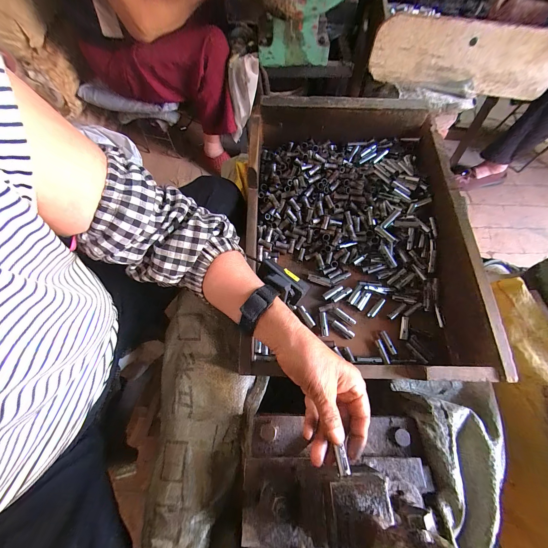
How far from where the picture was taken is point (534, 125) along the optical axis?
0.825m

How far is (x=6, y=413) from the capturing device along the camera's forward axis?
207 mm

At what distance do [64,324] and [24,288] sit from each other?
0.059m

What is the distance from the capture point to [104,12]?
666 millimetres

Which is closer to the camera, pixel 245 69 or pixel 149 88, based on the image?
pixel 245 69

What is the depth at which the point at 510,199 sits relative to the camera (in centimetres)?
107.2

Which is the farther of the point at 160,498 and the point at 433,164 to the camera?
the point at 433,164

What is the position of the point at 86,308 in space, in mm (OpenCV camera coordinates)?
(-200, 37, 265)

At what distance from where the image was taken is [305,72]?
80.4 centimetres

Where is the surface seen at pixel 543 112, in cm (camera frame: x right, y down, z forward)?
(86.0, -51.5, 79.3)

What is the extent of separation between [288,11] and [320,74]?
19.7 centimetres

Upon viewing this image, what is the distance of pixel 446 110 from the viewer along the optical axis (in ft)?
2.565

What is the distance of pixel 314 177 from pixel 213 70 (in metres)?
0.643

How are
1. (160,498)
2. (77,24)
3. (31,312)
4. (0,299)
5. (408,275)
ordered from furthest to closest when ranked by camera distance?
(77,24) → (408,275) → (160,498) → (31,312) → (0,299)

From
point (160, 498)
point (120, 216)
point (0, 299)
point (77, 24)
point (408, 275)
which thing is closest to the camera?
point (0, 299)

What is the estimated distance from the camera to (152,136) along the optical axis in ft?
3.379

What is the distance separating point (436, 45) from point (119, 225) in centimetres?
96.0

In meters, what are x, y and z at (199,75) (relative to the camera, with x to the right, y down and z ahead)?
(-0.232, -0.623, 0.779)

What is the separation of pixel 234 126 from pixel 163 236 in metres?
0.786

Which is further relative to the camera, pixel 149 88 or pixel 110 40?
pixel 149 88

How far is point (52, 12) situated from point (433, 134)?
1.078m

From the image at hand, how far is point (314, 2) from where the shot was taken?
25.22 inches

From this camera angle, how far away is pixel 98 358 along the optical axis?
308 mm
